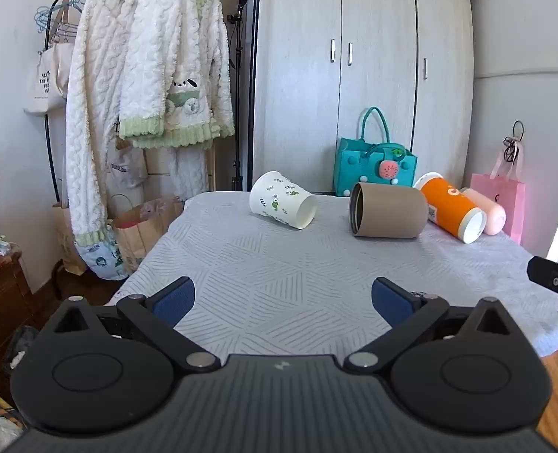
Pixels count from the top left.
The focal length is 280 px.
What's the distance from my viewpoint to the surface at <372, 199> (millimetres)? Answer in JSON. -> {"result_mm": 340}
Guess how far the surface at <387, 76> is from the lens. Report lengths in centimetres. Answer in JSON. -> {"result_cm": 94.7}
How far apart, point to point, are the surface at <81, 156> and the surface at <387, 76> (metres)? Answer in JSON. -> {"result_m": 1.150}
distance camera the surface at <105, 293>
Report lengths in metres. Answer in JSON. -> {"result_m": 1.108}
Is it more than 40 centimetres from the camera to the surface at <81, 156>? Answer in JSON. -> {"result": true}
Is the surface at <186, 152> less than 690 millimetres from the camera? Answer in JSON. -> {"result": false}
